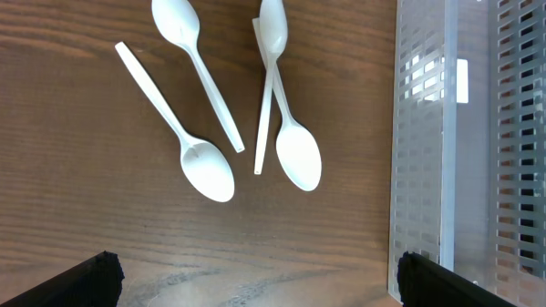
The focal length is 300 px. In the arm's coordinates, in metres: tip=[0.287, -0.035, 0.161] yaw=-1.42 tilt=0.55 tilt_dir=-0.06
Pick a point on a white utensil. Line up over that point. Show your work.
White utensil: at (204, 164)
Going straight down, the gripper lands at: (230, 218)
Error right in the image ≈ -0.023 m
Error up in the image ≈ 0.048 m
Image right, in the arm's axes = (cos(yaw), sin(yaw)) = (cos(-1.42), sin(-1.42)) = (0.150, -0.989)
Image up, in the arm's axes = (-sin(yaw), cos(yaw)) = (0.989, 0.150)
Move = error right × image right + error up × image up = -0.023 × (0.150, -0.989) + 0.048 × (0.989, 0.150) = (0.044, 0.030) m
New position = tip + move = (0.287, -0.035) + (0.044, 0.030) = (0.331, -0.005) m
Length of the move = √(0.044² + 0.030²) = 0.053 m
Lined up before moving (within 0.02 m)? 0.053 ≥ 0.02, so no
